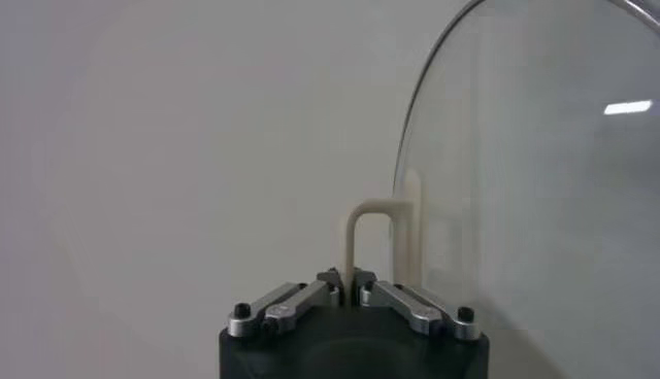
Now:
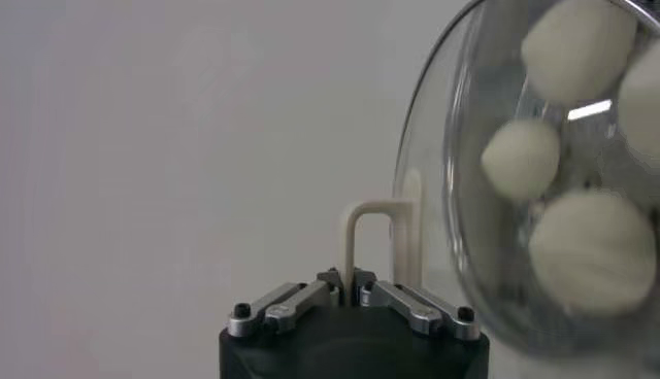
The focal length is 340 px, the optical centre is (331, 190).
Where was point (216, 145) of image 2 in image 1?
out of view
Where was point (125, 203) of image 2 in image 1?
[79, 26]
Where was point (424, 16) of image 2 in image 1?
out of view
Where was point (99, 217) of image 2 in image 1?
[59, 45]
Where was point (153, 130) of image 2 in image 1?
out of view
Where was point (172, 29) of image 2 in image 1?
out of view
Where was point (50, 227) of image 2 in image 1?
[17, 62]
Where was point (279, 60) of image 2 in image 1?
out of view
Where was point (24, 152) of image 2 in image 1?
out of view
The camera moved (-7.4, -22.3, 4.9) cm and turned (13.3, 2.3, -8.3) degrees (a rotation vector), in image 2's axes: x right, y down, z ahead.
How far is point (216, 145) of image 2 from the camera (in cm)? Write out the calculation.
Match in image 1: out of view, so can't triangulate
Depth by eye ≈ 57.1 cm
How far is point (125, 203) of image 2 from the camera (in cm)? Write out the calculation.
Match in image 1: (79, 26)
Lens distortion: small
Corrected for the turn = (79, 26) rotated by (-13.3, -2.3, 8.3) degrees = (101, 79)
Disparity in y = 79 - 203 = -124 px
Pixels from centre = 79 - 190 = -111 px
Depth = (focal length · move down - pixels from centre · move ahead) / disparity = (340 · (-22.3) - (-111) · 4.9) / (-124) = (-7582 - (-543.9)) / (-124) = -7038.1 / (-124) = 56.8 cm
